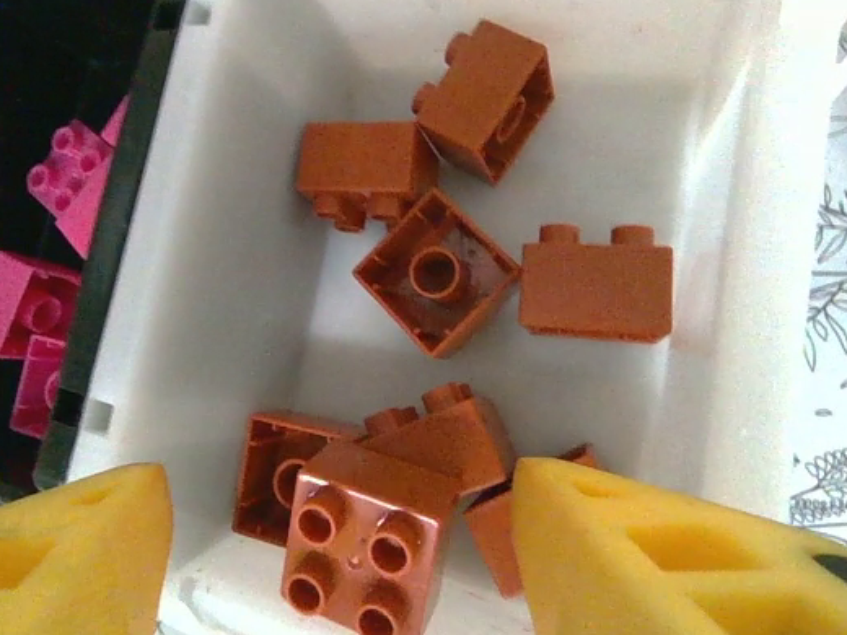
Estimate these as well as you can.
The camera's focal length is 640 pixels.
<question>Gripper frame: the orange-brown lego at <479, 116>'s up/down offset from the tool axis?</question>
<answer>3.5 cm up</answer>
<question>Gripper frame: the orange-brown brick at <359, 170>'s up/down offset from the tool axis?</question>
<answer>2.1 cm up</answer>
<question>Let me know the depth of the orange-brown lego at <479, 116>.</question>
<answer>15.8 cm</answer>
